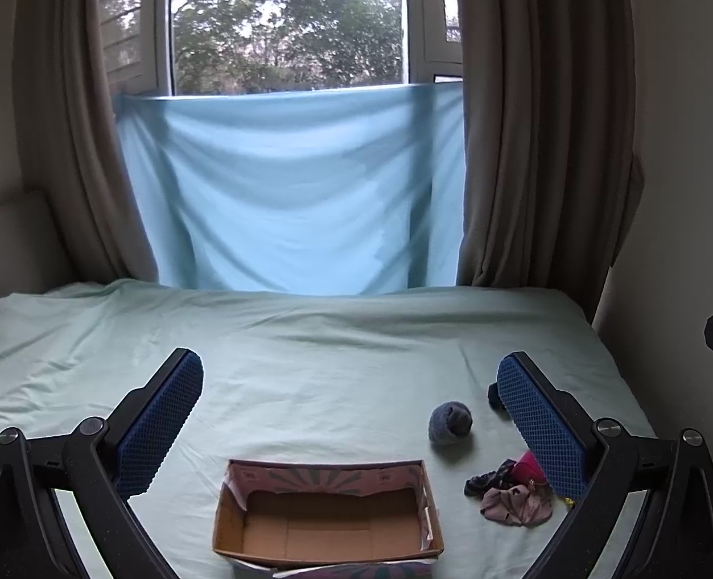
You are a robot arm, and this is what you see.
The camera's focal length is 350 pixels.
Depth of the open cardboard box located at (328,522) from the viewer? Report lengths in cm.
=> 48.6
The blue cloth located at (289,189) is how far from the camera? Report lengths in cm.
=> 109.4
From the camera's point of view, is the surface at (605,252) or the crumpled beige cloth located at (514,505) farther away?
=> surface at (605,252)
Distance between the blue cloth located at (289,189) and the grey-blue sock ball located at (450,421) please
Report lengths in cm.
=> 84.9
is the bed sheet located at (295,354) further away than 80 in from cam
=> no
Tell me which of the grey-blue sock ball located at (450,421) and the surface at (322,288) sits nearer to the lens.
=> grey-blue sock ball located at (450,421)
